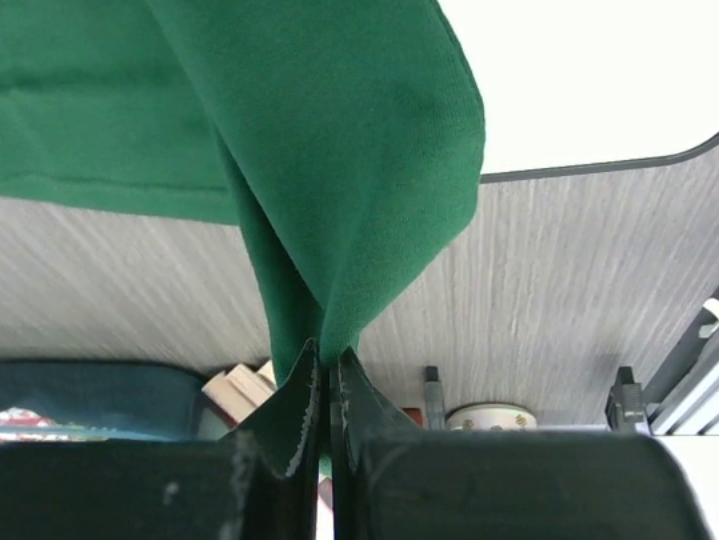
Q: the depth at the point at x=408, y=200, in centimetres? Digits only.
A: 14
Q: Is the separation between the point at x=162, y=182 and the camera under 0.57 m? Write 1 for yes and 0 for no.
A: 1
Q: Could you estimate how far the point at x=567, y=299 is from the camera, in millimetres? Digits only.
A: 341
